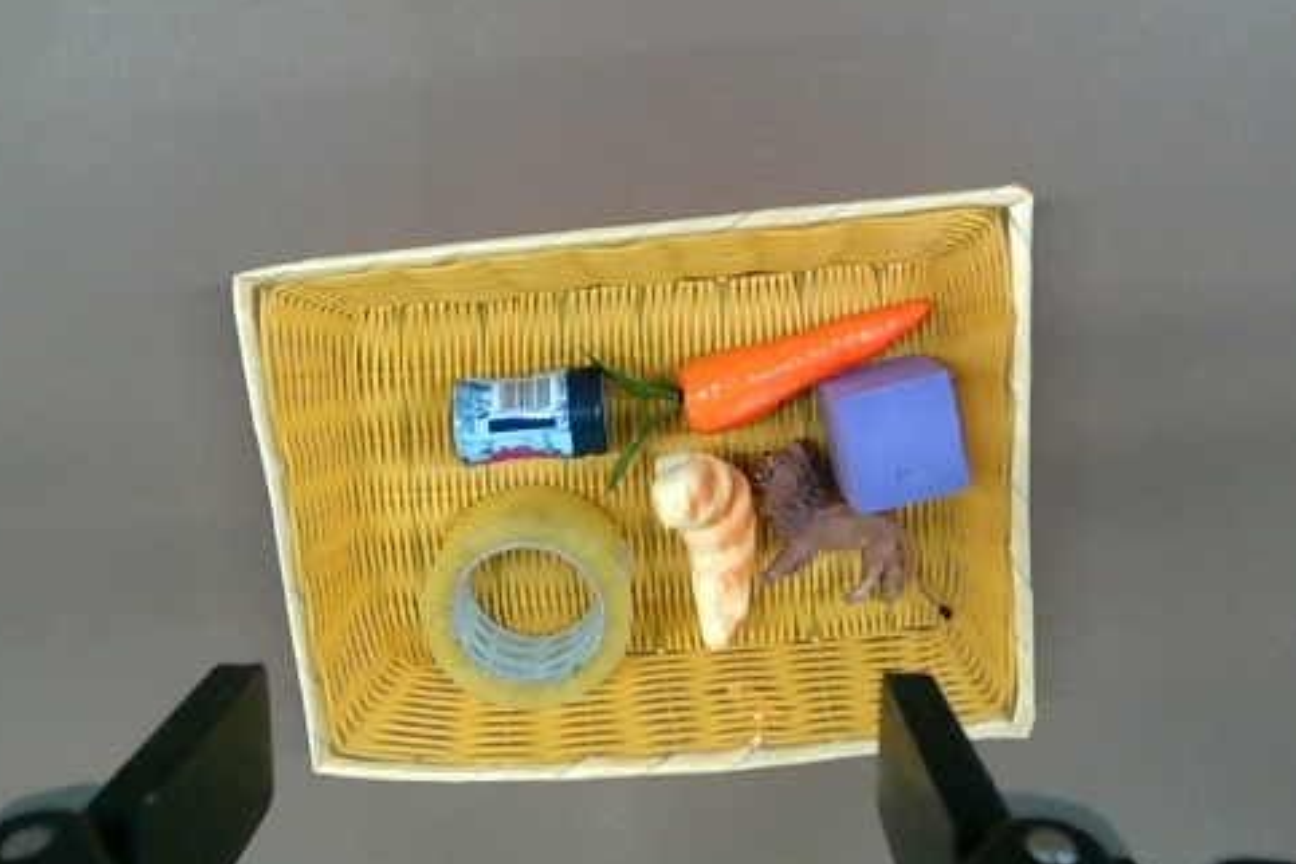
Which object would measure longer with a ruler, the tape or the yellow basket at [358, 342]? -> The yellow basket.
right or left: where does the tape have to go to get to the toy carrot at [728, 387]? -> Right.
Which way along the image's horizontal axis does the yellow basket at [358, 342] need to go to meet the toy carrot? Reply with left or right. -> Right.
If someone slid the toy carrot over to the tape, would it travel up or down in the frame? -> Down.
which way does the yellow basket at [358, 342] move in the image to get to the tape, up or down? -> Down.
